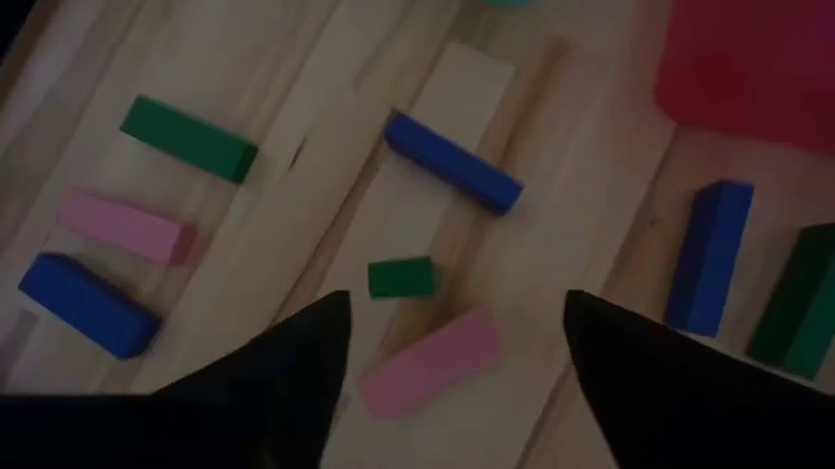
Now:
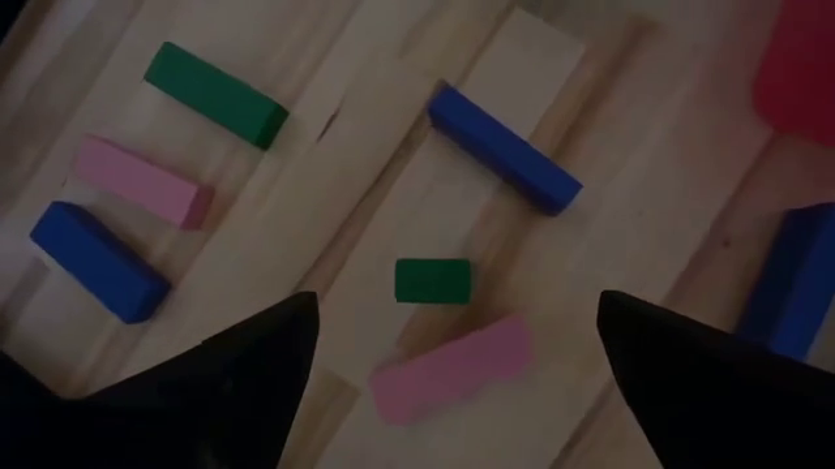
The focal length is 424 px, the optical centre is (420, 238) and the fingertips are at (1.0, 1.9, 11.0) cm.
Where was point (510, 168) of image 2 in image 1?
[461, 179]
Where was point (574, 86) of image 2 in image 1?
[509, 102]
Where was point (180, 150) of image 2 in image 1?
[161, 193]
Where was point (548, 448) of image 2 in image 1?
[522, 429]
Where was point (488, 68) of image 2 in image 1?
[433, 94]
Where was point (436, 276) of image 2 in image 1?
[404, 275]
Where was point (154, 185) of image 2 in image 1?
[139, 228]
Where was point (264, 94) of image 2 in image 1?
[234, 134]
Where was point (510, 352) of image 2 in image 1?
[480, 340]
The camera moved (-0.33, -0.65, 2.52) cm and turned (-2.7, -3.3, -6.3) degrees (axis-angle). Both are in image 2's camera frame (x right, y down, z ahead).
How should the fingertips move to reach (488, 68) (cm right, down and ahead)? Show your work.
Match in image 1: (433, 94)
Lens distortion: small
Without the rotation = (433, 94) rotated by (2.7, 3.3, 6.3) degrees = (475, 74)
Shift in x = 475 − 488 = -13 px
Pixels from centre = 475 − 420 = 55 px
Depth = (focal length × move right − pixels from centre × move ahead) / shift = (424 × (-0.33) − 55 × 2.52) / (-13) = (-139.92 − 138.6) / (-13) = -278.52 / (-13) = 21.4 cm
Right of the camera = (x − centre x) × depth / focal length = (488 − 420) × 21.4 / 424 = 3.4 cm
Down from the camera = (y − centre y) × depth / focal length = (68 − 238) × 21.4 / 424 = -8.6 cm
Offset = (right, down, depth) − fingertips = (3.4, -8.6, 21.4) − (1.0, 1.9, 11.0) = (2.4, -10.5, 10.4) cm
Is that point where the fingertips would close? no
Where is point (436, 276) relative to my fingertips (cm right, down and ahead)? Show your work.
Match in image 1: (404, 275)
Lens distortion: small
Without the rotation = (404, 275) rotated by (2.7, 3.3, 6.3) degrees = (426, 254)
Shift in y = 254 − 276 = -22 px
Pixels from centre = 254 − 238 = 16 px
Depth = (focal length × move down − pixels from centre × move ahead) / shift = (424 × (-0.65) − 16 × 2.52) / (-22) = (-275.6 − 40.32) / (-22) = -315.92 / (-22) = 14.4 cm
Right of the camera = (x − centre x) × depth / focal length = (436 − 420) × 14.4 / 424 = 0.5 cm
Down from the camera = (y − centre y) × depth / focal length = (276 − 238) × 14.4 / 424 = 1.3 cm
Offset = (right, down, depth) − fingertips = (0.5, 1.3, 14.4) − (1.0, 1.9, 11.0) = (-0.5, -0.6, 3.4) cm
Is that point where the fingertips would close? no
